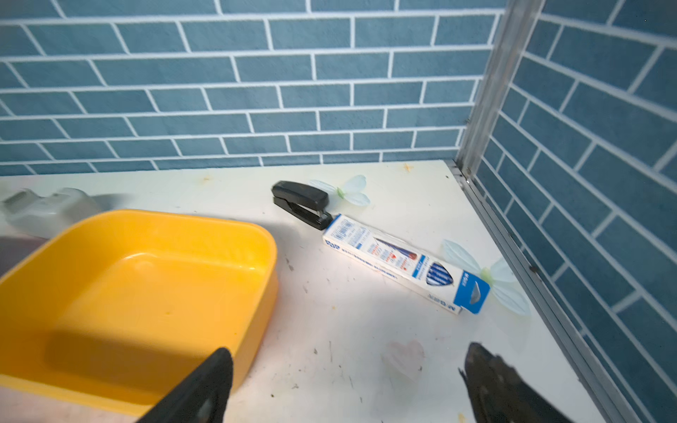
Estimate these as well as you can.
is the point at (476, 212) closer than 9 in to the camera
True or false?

False

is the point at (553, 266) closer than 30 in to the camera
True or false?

True

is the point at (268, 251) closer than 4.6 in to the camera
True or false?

False

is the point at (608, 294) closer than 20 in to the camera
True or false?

True

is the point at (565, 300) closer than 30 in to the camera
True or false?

True

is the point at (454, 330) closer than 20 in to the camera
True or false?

True

